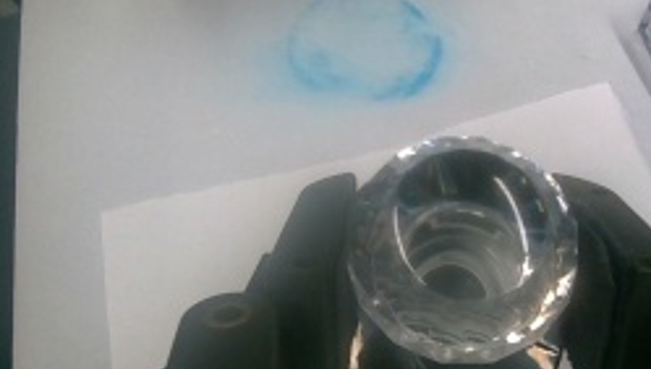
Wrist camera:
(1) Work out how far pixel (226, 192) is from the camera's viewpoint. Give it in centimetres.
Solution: 16.2cm
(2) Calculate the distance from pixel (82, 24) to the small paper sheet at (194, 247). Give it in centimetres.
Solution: 9.1cm
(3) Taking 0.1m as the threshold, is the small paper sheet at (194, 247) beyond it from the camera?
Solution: yes
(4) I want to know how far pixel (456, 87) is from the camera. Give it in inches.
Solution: 6.6in
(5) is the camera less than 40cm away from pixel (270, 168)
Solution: yes
